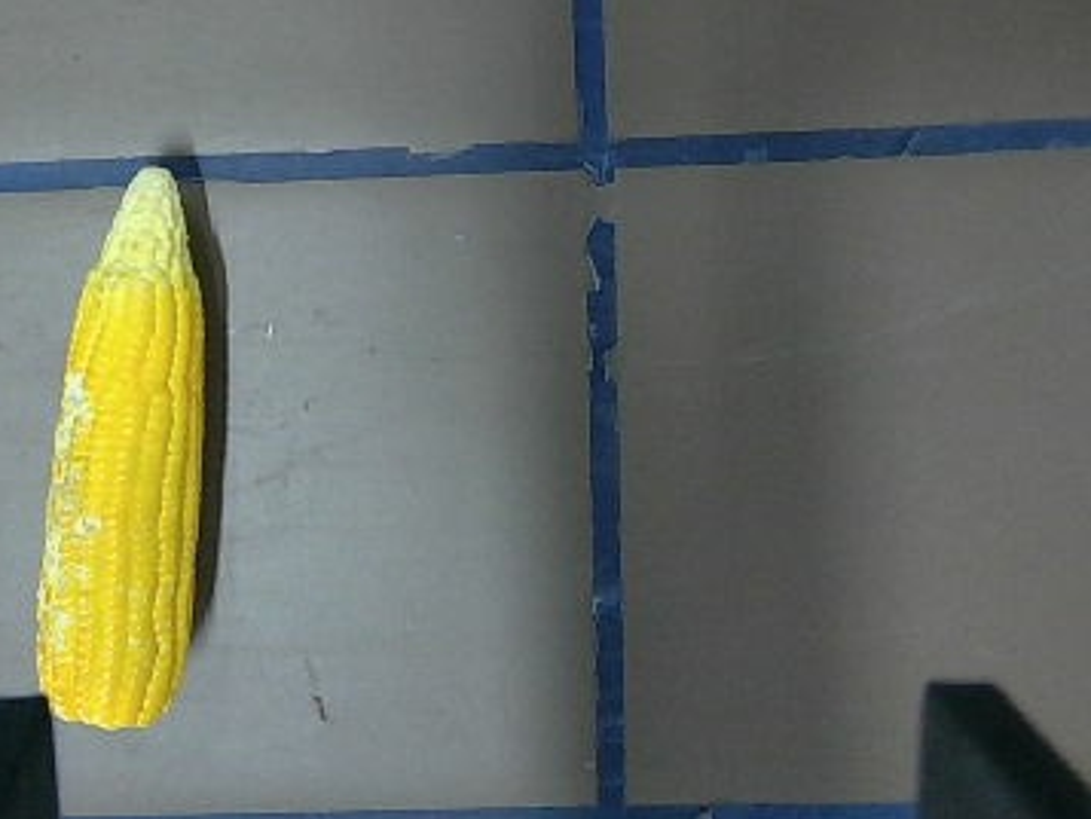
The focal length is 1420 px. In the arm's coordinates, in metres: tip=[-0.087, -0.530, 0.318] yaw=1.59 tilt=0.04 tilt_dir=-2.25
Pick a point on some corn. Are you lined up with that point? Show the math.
Corn: at (123, 508)
Spot straight below the gripper: (441, 303)
Gap right in the picture: about -0.102 m
Gap up in the picture: about -0.058 m
Picture right, in the arm's axes = (cos(yaw), sin(yaw)) = (cos(1.59), sin(1.59)) = (-0.019, 1.000)
Picture up, in the arm's axes = (-sin(yaw), cos(yaw)) = (-1.000, -0.019)
Move = gap right * picture right + gap up * picture up = -0.102 * (-0.019, 1.000) + (-0.058) * (-1.000, -0.019) = (0.060, -0.101) m
Goal = tip + move = (-0.087, -0.530) + (0.060, -0.101) = (-0.027, -0.631) m
Distance to move = sqrt(0.060^2 + (-0.101)^2) = 0.117 m
Lined up (within 0.02 m)? 0.117 >= 0.02, so no
